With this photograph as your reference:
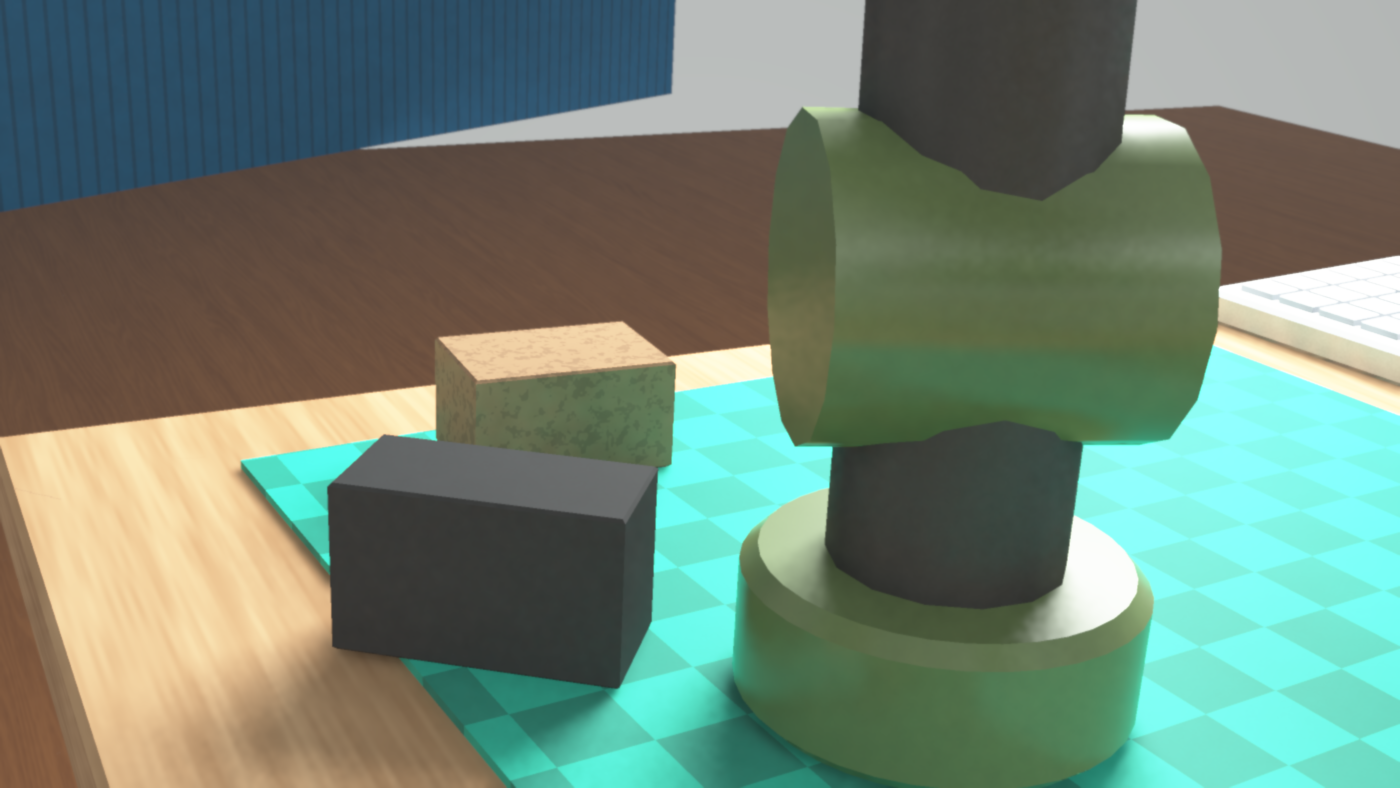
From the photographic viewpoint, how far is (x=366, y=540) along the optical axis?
0.366 meters

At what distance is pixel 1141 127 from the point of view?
32.5cm

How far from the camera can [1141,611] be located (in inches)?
13.51

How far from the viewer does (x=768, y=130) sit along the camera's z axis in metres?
5.373

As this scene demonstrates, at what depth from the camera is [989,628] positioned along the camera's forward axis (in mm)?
328

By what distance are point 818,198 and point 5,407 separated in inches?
104.62

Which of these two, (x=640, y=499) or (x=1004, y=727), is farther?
(x=640, y=499)

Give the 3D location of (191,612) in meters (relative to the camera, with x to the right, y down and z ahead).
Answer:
(-0.124, 0.053, 0.396)

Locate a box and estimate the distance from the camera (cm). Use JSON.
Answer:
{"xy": [558, 393], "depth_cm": 46.7}

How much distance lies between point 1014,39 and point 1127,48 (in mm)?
28

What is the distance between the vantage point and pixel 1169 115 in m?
6.047

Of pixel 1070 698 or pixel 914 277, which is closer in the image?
pixel 914 277

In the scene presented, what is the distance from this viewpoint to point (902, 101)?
31.2 cm

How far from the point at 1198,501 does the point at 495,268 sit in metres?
3.225

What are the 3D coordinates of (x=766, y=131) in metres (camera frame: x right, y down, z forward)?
(0.219, -0.865, 5.355)

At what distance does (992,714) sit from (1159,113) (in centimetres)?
609.4

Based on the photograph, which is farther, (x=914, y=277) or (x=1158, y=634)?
(x=1158, y=634)

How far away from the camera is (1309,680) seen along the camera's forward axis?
0.386 metres
